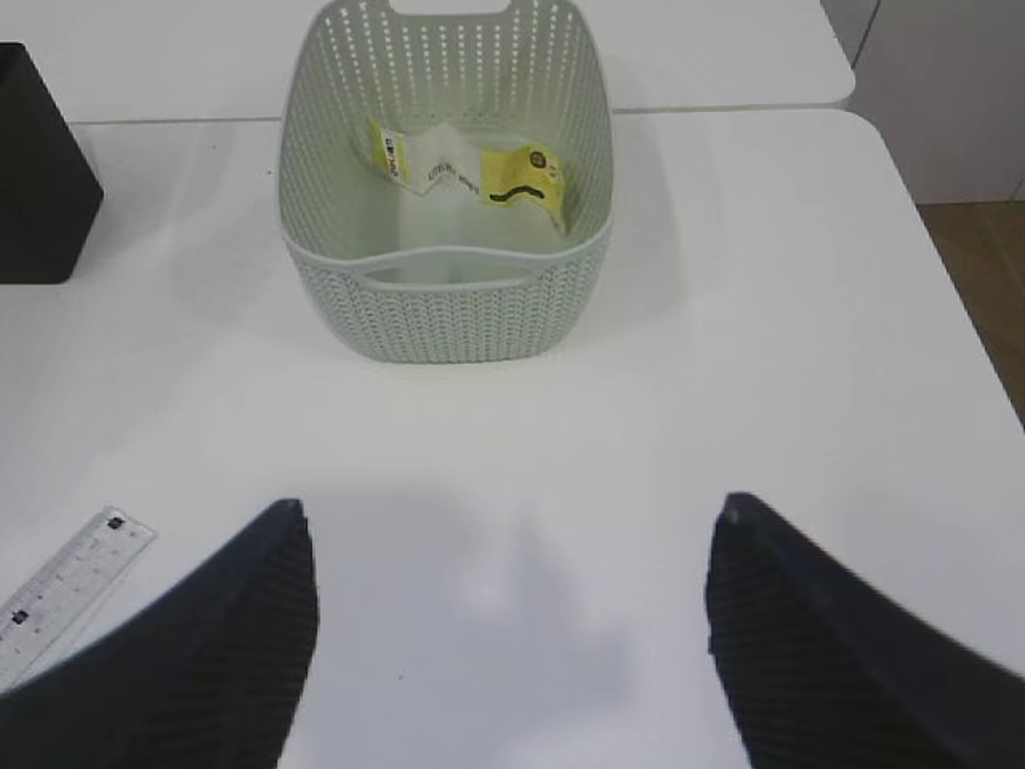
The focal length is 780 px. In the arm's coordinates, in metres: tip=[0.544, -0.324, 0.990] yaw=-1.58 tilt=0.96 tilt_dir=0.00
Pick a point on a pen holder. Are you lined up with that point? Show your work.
Pen holder: pixel (40, 178)
Spot straight below the gripper: (508, 703)
Offset right in the picture ≈ -0.236 m
Offset up in the picture ≈ 0.252 m
Picture right, in the arm's axes = (cos(yaw), sin(yaw)) = (cos(-1.58), sin(-1.58)) = (-0.009, -1.000)
Picture up, in the arm's axes = (-sin(yaw), cos(yaw)) = (1.000, -0.009)
Move = offset right × picture right + offset up × picture up = -0.236 × (-0.009, -1.000) + 0.252 × (1.000, -0.009) = (0.254, 0.234) m
Goal = tip + move = (0.544, -0.324) + (0.254, 0.234) = (0.798, -0.090) m
Distance to move = √(0.254² + 0.234²) = 0.345 m
Lined up (within 0.02 m)? 0.345 ≥ 0.02, so no
